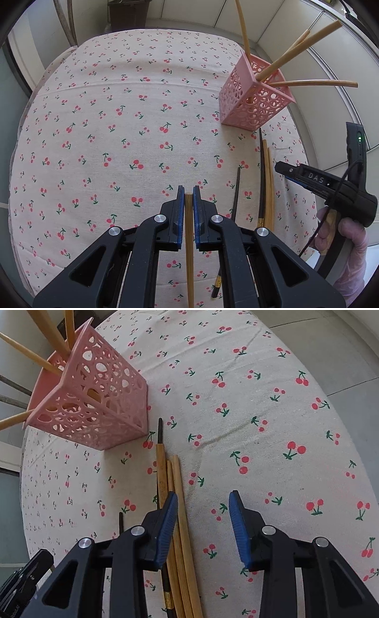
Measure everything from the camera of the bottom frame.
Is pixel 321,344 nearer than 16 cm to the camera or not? Nope
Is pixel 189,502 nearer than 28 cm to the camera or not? Yep
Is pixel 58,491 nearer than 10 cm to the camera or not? Nope
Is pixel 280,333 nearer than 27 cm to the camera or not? Nope
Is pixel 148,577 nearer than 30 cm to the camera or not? Yep
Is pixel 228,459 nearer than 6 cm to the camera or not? Nope
